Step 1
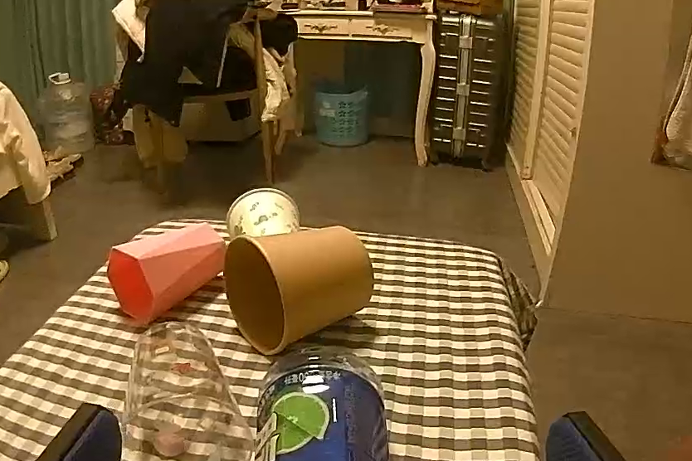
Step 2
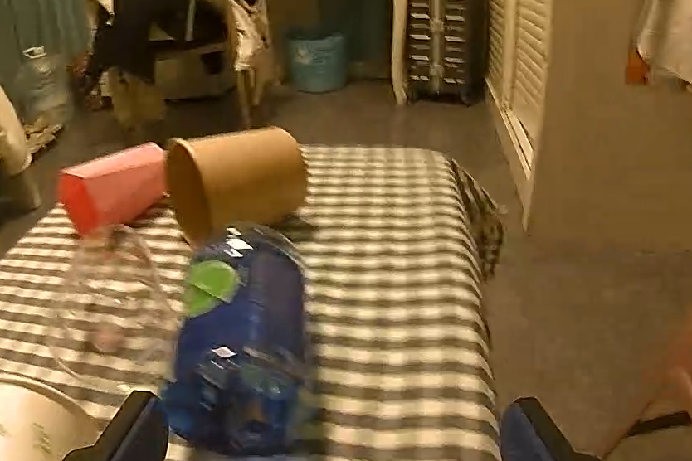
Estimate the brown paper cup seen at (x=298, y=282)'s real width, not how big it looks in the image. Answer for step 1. 0.075 m
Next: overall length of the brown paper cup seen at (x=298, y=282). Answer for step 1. 0.116 m
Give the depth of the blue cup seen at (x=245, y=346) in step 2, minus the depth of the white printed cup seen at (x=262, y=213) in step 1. -0.249 m
